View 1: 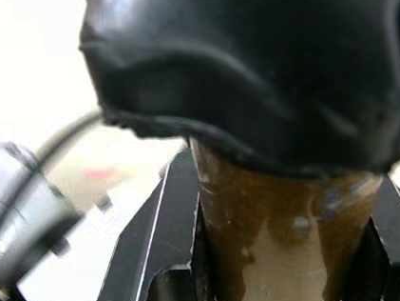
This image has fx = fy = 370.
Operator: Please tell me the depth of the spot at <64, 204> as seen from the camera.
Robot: 19.6 cm
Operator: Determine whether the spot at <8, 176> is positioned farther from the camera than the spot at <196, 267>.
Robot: Yes
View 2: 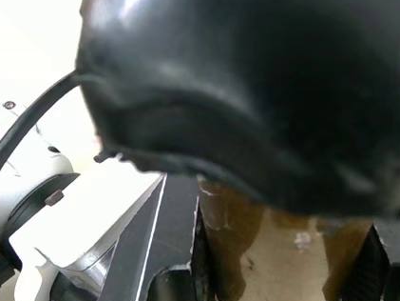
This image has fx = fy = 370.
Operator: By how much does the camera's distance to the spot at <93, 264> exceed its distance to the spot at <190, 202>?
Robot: 6.2 cm
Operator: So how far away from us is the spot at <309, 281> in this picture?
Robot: 6.0 cm
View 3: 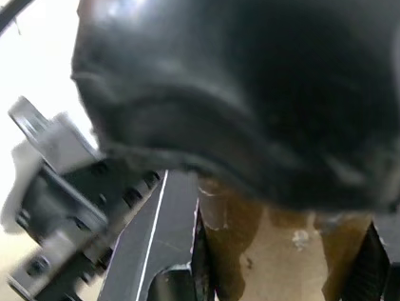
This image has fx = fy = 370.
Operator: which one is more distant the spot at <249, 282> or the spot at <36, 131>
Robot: The spot at <36, 131>
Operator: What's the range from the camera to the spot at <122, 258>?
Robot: 6.1 cm
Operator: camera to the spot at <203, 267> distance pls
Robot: 6.4 cm
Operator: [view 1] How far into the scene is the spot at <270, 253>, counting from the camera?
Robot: 5.7 cm
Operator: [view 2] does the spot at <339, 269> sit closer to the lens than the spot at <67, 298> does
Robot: Yes
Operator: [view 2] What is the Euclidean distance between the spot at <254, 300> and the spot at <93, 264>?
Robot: 8.0 cm
